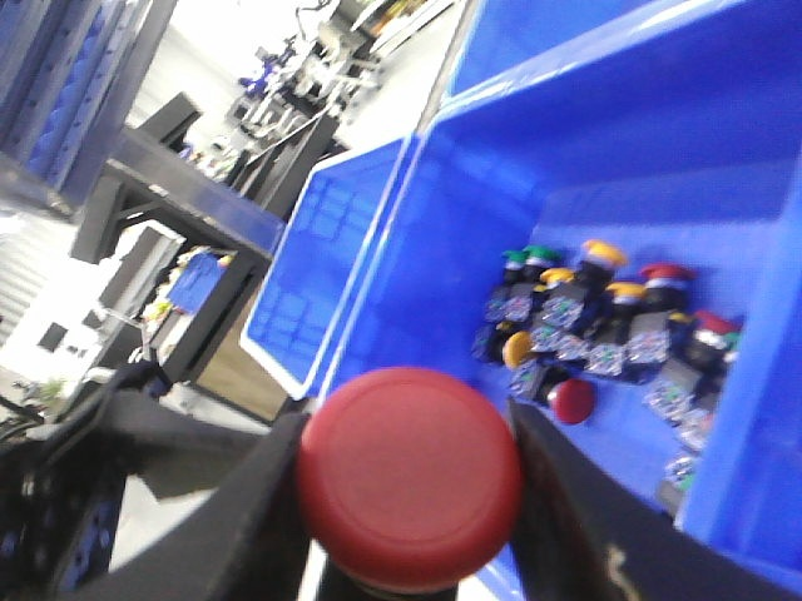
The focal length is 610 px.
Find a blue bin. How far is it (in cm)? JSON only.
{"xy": [310, 287], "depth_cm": 105.8}
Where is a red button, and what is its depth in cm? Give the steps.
Location: (410, 466)
Endpoints: (297, 480), (520, 480)
Size in the image = 520 − 297 = 223 px
True size ≈ 3.4 cm
Depth = focal length × true size / size in the image = 610 × 3.4 / 223 = 9.3 cm
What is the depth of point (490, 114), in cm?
54.0
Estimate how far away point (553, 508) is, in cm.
8.6
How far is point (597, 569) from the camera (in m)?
0.07
